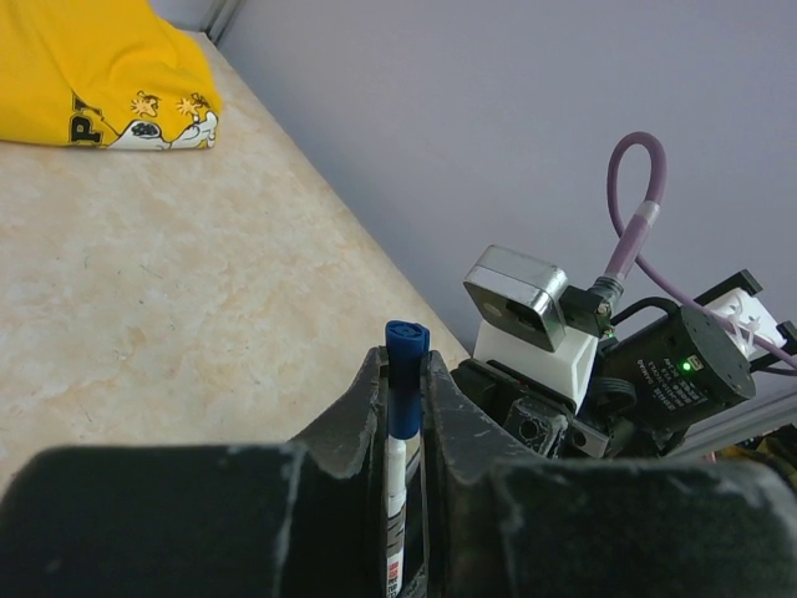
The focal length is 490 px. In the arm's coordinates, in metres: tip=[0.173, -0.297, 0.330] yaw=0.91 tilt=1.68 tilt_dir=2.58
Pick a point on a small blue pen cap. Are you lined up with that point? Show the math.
Small blue pen cap: at (405, 339)
Spot straight below the gripper: (408, 362)
Gap right in the image ≈ -0.008 m
Gap up in the image ≈ -0.001 m
Image right, in the arm's axes = (cos(yaw), sin(yaw)) = (cos(0.91), sin(0.91)) = (0.614, 0.790)
Image up, in the arm's axes = (-sin(yaw), cos(yaw)) = (-0.790, 0.614)
Move = gap right × image right + gap up × image up = -0.008 × (0.614, 0.790) + (-0.001) × (-0.790, 0.614) = (-0.004, -0.007) m
New position = tip + move = (0.173, -0.297) + (-0.004, -0.007) = (0.169, -0.304) m
Length of the move = √((-0.004)² + (-0.007)²) = 0.008 m
Lined up (within 0.02 m)? 0.008 < 0.02, so yes
